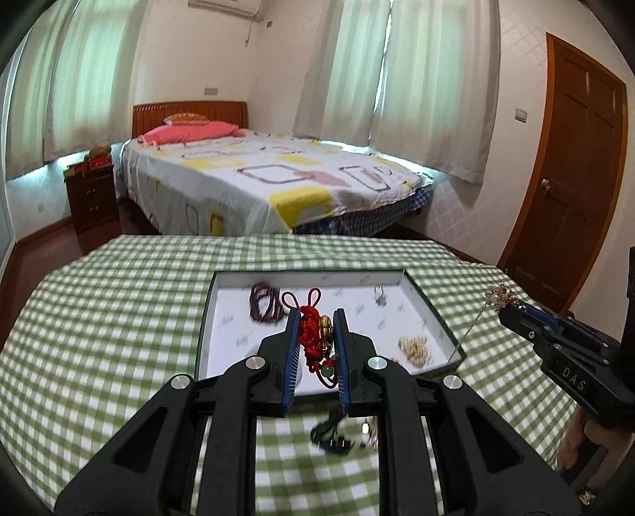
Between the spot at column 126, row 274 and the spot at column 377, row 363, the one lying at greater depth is the spot at column 126, row 274.
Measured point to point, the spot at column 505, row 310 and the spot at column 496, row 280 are 50.0 cm apart.
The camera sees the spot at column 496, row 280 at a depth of 52.7 cm.
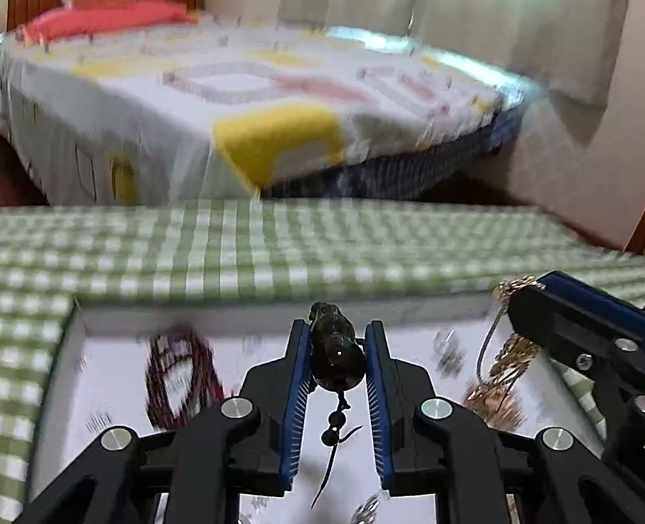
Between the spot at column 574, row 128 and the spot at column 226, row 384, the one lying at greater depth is the spot at column 574, row 128.
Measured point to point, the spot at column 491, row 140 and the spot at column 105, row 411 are 141.1 cm apart.
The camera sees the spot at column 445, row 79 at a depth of 118.5 cm.
